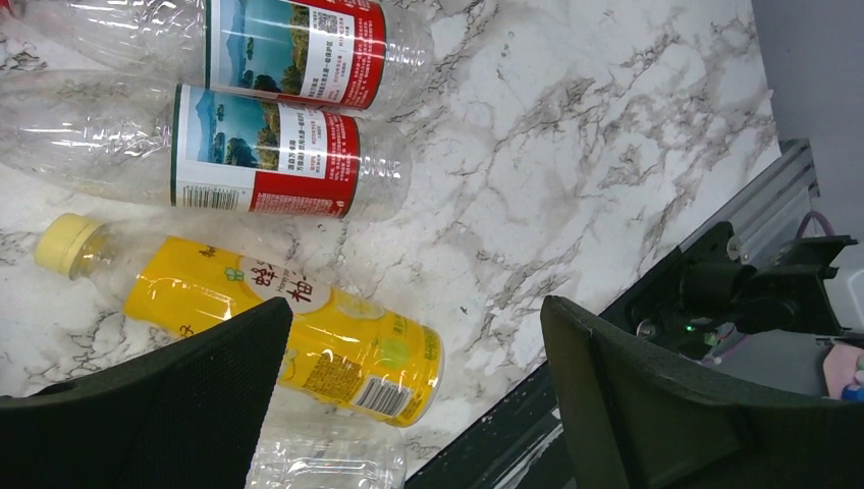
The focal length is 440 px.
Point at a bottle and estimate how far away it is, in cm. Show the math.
Location: (364, 361)
Edge pixels: (47, 230), (436, 387)
Span in pixels = sqrt((436 - 47)^2 + (387 - 230)^2) = 419 px
Physical span: about 21.6 cm
Depth = focal length * physical span / span in pixels = 440 * 21.6 / 419 = 22.7 cm
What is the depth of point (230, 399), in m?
0.107
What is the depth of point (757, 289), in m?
0.422
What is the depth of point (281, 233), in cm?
29.0
